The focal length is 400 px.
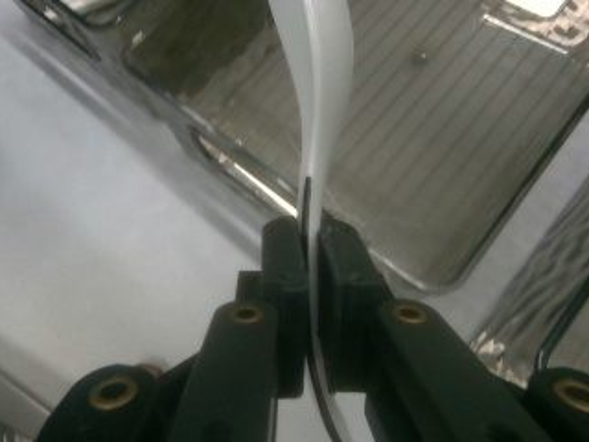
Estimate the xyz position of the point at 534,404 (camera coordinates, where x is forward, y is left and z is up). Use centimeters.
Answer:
(5.6, -3.2, -2.5)

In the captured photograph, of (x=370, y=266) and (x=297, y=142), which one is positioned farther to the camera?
(x=297, y=142)

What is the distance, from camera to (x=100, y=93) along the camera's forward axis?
24.6cm

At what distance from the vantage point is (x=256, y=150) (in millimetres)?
226

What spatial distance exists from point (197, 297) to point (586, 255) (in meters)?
0.191

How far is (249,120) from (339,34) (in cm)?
14.3

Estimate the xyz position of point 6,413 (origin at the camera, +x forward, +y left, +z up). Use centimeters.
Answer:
(17.7, 13.4, -9.0)

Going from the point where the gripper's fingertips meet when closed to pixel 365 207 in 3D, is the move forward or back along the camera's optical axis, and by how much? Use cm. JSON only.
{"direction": "forward", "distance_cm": 10.0}

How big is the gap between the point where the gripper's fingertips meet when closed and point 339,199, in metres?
0.106

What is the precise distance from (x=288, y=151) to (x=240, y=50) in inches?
2.88

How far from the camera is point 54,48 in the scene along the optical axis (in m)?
0.258

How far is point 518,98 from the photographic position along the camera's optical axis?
0.747ft

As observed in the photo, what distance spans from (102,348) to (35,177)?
11.2cm

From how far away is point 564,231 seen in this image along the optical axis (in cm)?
20.4

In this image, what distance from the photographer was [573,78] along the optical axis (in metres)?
0.230

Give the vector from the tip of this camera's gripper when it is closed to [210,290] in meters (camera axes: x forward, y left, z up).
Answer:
(0.092, 0.045, -0.029)

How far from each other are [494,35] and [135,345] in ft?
0.869

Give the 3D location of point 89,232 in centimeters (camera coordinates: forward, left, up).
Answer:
(21.8, 11.5, -0.7)

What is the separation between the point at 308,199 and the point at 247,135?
5.87 inches

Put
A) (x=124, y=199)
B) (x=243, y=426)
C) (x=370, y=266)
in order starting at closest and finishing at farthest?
(x=243, y=426)
(x=370, y=266)
(x=124, y=199)

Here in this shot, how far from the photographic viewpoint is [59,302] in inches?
8.13

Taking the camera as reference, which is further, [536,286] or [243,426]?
[536,286]

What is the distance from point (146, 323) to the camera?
20.1 centimetres

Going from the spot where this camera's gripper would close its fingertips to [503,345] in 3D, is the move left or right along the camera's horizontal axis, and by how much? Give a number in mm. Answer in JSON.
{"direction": "right", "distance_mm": 94}

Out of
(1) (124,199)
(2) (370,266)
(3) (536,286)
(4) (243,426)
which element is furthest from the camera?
(1) (124,199)

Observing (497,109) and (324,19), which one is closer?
(324,19)

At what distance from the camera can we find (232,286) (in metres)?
0.204
